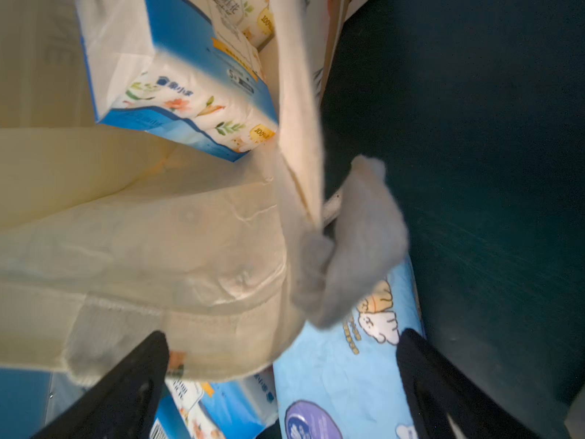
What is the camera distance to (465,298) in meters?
0.180

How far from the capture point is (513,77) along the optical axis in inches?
6.59

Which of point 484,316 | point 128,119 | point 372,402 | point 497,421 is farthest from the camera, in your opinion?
point 484,316

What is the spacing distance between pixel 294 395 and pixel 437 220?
15.4cm

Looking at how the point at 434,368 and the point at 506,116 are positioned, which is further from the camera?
the point at 506,116

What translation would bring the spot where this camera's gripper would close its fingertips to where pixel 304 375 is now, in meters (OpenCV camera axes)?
(0.013, 0.051, 0.075)

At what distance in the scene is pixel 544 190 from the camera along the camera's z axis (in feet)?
0.529

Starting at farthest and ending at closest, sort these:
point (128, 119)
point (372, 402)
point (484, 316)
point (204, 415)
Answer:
point (204, 415)
point (484, 316)
point (372, 402)
point (128, 119)

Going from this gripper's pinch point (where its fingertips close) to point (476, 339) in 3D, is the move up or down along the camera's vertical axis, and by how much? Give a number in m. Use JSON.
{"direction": "down", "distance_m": 0.028}

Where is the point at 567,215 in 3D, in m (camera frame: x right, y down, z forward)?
(0.162, -0.002, 0.157)

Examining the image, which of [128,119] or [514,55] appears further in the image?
[514,55]

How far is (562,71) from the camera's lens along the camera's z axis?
0.157 metres

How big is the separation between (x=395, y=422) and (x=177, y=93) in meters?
0.206

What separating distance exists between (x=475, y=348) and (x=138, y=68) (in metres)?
0.249

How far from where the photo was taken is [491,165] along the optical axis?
0.173 meters

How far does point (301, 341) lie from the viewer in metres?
0.173

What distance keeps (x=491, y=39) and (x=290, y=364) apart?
0.250 m

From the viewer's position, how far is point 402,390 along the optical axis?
0.480 feet

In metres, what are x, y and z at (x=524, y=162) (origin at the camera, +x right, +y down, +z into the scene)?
(0.146, -0.034, 0.165)

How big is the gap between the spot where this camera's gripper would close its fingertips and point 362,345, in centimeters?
7.9

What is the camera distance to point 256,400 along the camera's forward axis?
0.598ft

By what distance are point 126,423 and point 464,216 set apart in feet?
0.693

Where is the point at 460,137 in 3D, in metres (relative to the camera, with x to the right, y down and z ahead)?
(0.118, -0.054, 0.180)

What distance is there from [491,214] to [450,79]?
9.4 cm

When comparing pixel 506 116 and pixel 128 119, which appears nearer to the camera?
pixel 128 119

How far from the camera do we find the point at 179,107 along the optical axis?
0.131 meters

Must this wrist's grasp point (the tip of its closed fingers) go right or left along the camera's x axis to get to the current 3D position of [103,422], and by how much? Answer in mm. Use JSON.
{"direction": "left", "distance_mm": 50}
